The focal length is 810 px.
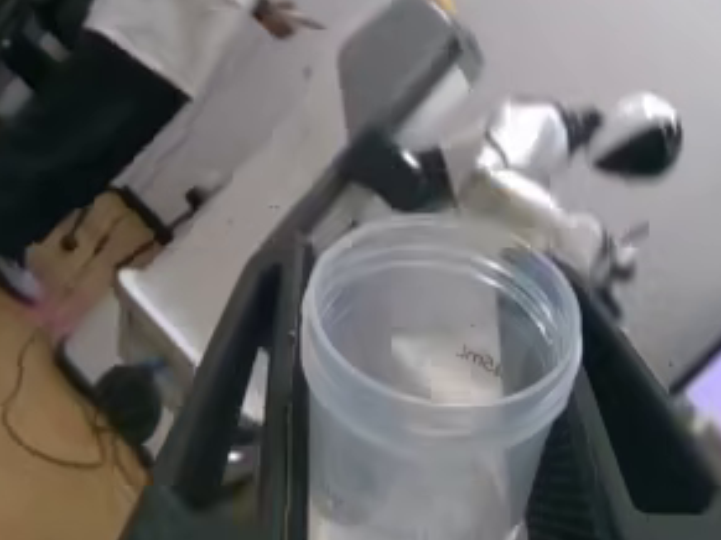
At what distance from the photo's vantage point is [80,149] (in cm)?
185.6

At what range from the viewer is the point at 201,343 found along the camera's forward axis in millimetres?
2002

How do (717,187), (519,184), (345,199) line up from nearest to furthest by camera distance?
(519,184) < (345,199) < (717,187)

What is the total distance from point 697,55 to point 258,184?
1.83 meters

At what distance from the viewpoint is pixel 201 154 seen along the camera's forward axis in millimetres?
3559

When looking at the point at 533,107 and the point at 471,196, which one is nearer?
the point at 471,196

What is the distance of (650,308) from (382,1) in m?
1.60

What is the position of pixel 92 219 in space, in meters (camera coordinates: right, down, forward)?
(-1.058, -0.198, 3.170)

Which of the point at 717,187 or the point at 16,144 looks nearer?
the point at 16,144

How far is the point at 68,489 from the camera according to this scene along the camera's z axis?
168.8cm

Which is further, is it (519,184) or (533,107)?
(533,107)

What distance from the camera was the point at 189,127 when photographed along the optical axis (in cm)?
358.2

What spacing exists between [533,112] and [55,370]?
133.2 centimetres

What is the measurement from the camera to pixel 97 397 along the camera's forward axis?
2006mm

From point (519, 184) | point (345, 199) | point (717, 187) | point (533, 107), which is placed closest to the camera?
point (519, 184)

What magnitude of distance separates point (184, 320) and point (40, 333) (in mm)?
432

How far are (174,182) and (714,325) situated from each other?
2287mm

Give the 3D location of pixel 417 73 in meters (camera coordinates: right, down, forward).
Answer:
(0.131, -0.453, 1.884)

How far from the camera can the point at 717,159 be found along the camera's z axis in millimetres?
2895

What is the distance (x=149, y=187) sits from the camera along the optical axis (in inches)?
142.86

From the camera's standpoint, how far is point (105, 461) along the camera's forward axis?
1.86 m

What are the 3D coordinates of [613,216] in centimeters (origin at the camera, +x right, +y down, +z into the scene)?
(92.8, -19.3, 298.8)

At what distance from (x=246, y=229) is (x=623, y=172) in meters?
0.91
